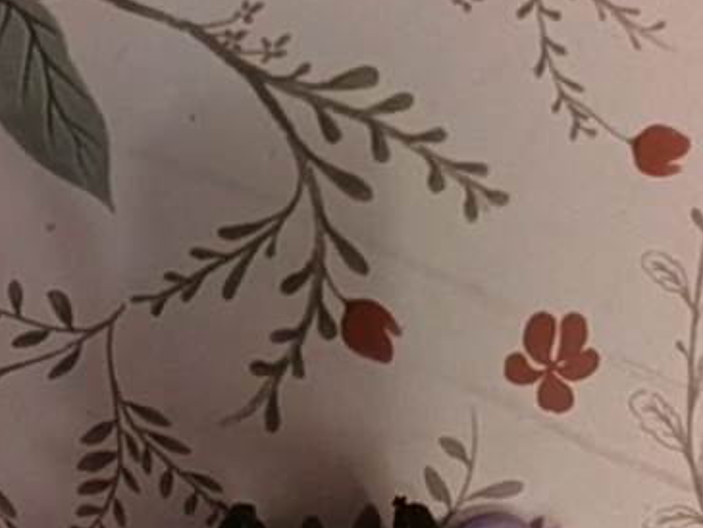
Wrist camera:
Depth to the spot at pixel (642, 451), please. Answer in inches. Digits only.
4.3
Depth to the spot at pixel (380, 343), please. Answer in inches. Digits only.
3.9
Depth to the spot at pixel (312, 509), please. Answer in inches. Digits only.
4.0
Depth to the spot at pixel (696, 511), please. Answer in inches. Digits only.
4.4
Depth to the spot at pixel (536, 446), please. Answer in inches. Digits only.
4.1
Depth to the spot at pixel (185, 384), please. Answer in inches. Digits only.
3.8
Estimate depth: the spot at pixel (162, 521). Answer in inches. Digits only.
3.9
